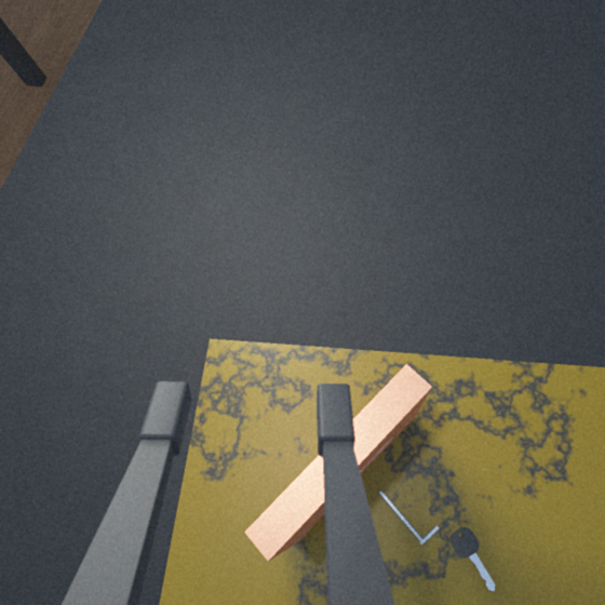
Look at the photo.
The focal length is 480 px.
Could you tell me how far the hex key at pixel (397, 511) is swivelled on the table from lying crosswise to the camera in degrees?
50 degrees.
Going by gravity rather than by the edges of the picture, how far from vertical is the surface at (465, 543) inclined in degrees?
89 degrees.
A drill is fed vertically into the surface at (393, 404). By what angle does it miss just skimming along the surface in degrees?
90 degrees.
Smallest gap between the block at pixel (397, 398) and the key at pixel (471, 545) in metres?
0.093 meters.
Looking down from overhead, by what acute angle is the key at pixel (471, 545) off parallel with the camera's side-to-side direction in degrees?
62 degrees.
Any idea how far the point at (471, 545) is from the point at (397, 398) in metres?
0.189 meters.
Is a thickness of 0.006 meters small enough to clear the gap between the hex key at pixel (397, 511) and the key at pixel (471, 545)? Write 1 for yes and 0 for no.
1
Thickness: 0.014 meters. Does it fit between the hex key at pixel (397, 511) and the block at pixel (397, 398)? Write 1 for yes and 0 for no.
1
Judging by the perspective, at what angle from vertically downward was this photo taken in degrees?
23 degrees.
